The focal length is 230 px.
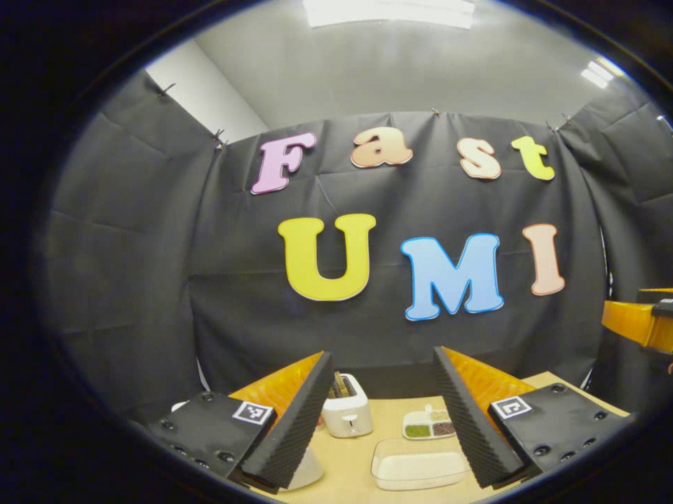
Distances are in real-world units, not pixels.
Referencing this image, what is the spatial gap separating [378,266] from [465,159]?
61.1 cm

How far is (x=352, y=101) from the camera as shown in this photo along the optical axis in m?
1.84

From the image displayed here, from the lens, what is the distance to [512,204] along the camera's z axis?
25.19 inches

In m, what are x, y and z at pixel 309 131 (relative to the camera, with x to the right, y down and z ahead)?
(-0.156, -0.641, 0.917)

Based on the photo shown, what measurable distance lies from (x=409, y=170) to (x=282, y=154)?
57.3 cm

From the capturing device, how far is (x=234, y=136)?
1704mm

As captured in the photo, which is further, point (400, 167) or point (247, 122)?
point (247, 122)

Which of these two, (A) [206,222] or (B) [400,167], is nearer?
(B) [400,167]

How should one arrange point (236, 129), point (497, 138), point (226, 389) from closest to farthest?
point (497, 138)
point (226, 389)
point (236, 129)

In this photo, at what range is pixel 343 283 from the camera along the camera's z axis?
2.536 feet

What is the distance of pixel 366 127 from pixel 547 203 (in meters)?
0.88

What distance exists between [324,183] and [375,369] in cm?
83.3

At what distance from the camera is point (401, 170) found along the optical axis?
783mm

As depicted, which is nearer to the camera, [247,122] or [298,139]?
[298,139]

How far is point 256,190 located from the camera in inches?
36.50

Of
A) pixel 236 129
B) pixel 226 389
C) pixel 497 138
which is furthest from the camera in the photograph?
pixel 236 129

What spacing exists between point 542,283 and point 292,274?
963 mm

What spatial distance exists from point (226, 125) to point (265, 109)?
70.0 centimetres

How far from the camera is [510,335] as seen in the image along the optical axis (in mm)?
586

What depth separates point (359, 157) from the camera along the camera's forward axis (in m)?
0.83

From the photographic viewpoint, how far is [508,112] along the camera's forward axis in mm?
1290

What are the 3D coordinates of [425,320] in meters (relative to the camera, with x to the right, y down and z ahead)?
(0.300, 0.274, 0.695)

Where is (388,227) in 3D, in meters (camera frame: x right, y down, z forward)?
(0.182, -0.101, 0.769)
